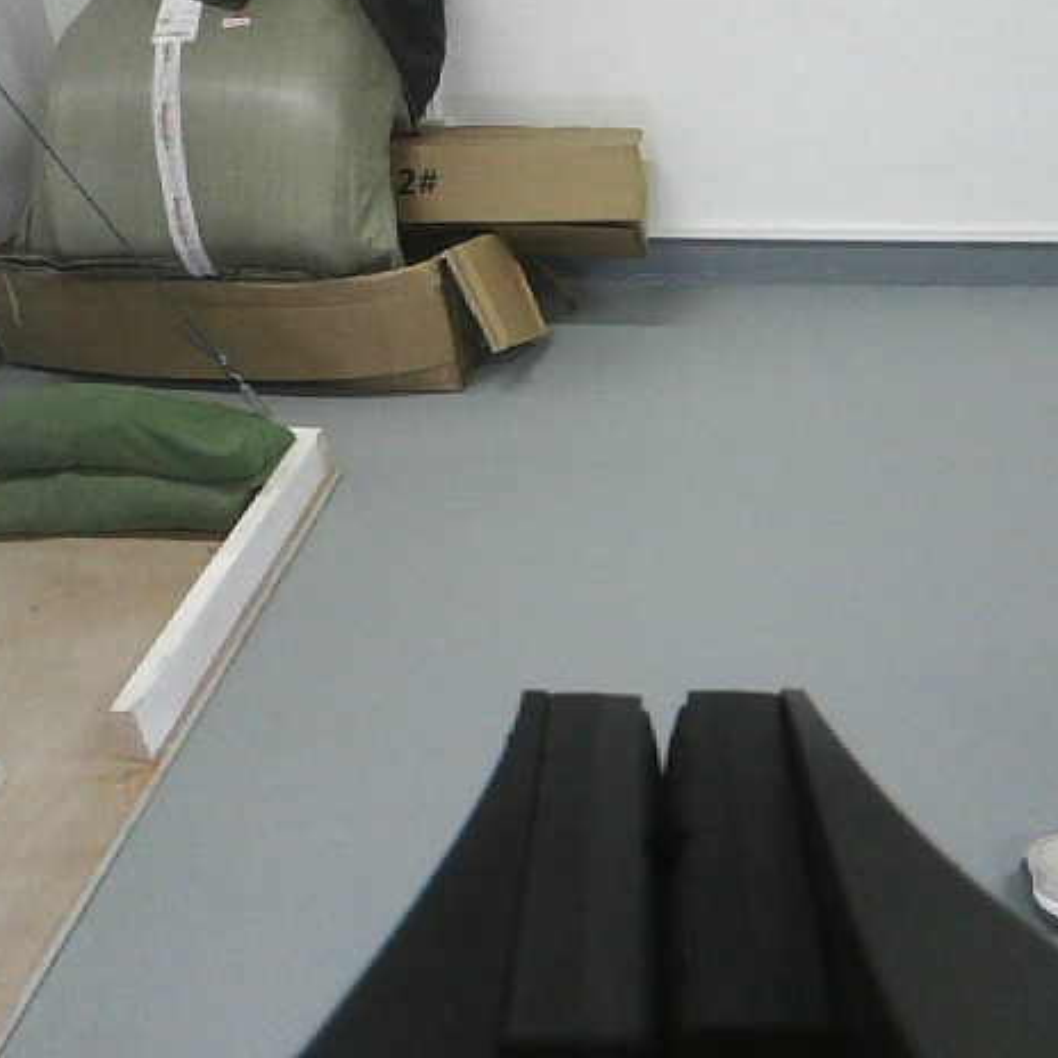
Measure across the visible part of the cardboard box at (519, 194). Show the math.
Actual span ≈ 24.5 cm
Edge pixels: (519, 128), (519, 249)
Apparent span = 249 − 128 = 121 px
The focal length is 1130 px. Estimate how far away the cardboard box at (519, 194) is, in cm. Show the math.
Depth = focal length × actual span / apparent span = 1130 × 24.5 / 121 = 228.8 cm
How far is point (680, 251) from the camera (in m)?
2.53
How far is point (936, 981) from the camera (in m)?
0.08
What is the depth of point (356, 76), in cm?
201.0
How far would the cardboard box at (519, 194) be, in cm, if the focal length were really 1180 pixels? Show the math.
Depth = focal length × actual span / apparent span = 1180 × 24.5 / 121 = 238.9 cm
